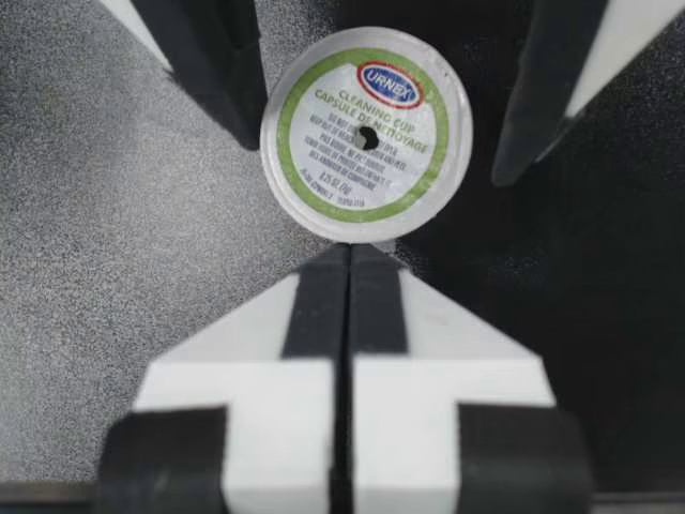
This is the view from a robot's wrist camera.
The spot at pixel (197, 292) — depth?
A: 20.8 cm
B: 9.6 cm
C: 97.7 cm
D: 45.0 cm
A
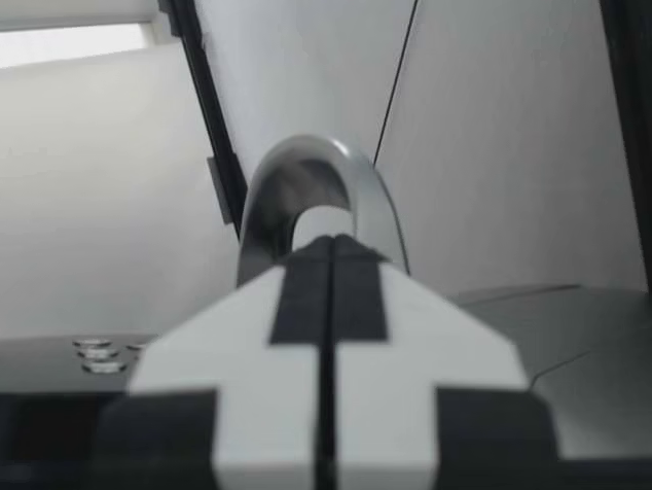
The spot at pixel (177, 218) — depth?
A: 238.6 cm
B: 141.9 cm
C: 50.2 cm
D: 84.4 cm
D
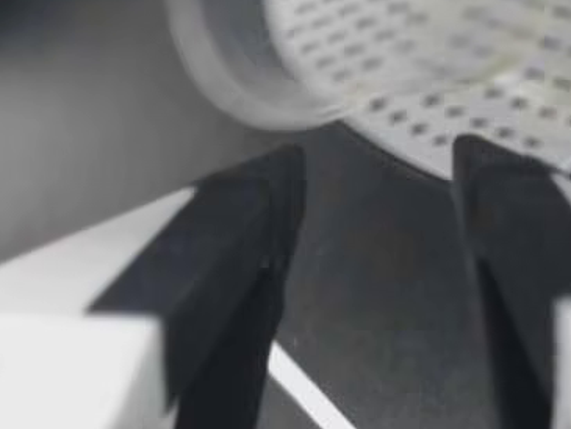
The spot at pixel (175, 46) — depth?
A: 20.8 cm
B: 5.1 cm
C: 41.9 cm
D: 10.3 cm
C
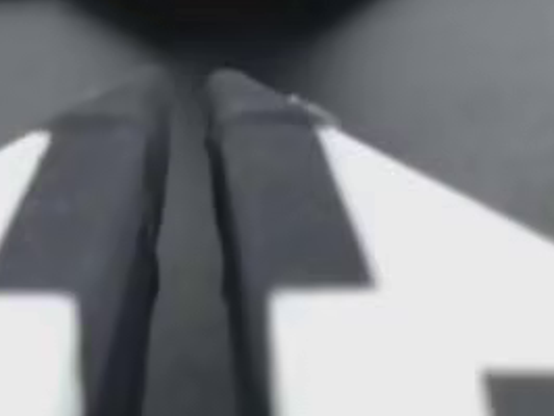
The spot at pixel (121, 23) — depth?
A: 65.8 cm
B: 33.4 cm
A
